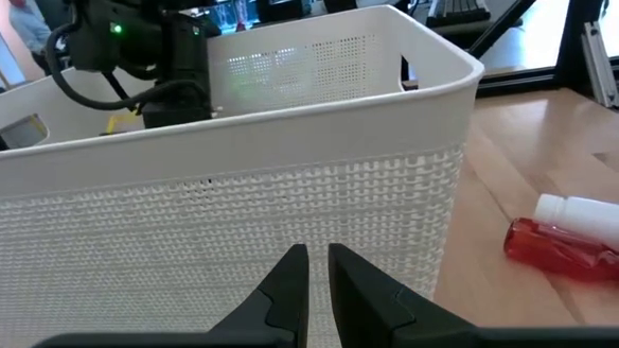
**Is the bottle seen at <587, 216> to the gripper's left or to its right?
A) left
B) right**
B

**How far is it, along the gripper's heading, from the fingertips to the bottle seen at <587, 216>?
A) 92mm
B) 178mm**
B

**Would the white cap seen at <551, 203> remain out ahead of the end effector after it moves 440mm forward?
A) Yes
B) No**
B

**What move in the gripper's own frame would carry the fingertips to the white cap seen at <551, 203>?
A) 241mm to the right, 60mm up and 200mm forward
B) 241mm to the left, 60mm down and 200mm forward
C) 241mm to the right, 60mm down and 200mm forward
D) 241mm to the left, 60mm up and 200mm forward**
C

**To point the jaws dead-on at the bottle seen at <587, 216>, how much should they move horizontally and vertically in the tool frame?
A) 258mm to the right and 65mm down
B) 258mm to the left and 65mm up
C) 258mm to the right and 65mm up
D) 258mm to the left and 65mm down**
A

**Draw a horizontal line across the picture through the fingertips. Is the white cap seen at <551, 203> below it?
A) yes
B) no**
B

